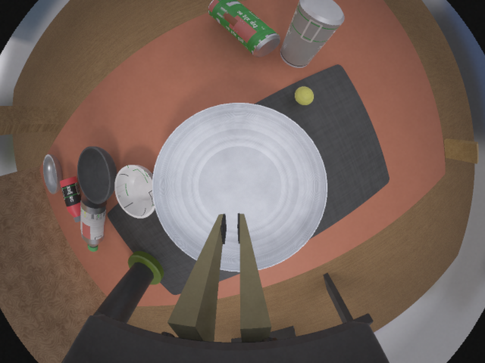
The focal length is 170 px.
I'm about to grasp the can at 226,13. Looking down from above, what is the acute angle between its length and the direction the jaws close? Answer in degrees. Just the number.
55
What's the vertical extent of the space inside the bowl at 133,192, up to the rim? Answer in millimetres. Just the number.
31
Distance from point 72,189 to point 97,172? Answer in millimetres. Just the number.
94
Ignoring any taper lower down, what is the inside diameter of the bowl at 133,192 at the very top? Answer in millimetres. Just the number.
85
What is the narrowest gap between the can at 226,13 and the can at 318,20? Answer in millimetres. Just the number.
5
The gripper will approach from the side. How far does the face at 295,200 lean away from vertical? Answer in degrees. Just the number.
60
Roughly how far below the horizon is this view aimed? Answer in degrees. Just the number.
78
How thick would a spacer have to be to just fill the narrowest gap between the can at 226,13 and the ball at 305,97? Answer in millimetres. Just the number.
79
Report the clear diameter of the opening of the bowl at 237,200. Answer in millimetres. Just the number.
237
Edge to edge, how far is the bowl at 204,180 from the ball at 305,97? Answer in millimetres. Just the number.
53
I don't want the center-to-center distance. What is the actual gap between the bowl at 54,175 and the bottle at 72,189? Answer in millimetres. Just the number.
28
